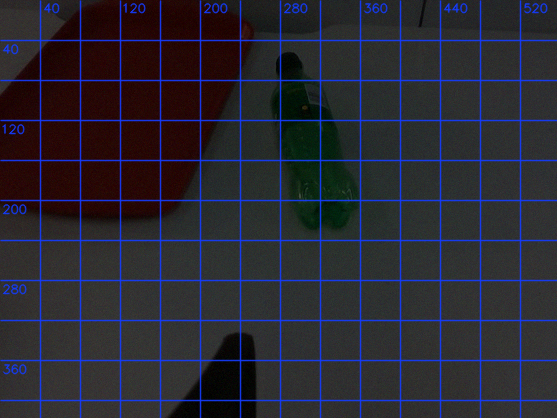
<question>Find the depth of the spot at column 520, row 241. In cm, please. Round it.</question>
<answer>48 cm</answer>
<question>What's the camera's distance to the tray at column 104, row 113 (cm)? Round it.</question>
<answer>61 cm</answer>
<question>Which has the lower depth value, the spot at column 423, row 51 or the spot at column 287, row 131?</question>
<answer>the spot at column 287, row 131</answer>
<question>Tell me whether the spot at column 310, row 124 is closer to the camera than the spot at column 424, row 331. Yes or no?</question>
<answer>no</answer>
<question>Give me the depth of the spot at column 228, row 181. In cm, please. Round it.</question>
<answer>54 cm</answer>
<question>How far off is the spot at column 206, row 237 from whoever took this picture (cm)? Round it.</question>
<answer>49 cm</answer>
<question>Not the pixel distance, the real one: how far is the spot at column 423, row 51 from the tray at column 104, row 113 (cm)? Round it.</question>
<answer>40 cm</answer>
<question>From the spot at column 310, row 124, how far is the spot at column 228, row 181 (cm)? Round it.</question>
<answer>10 cm</answer>
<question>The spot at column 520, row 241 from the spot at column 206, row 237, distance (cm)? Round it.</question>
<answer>28 cm</answer>
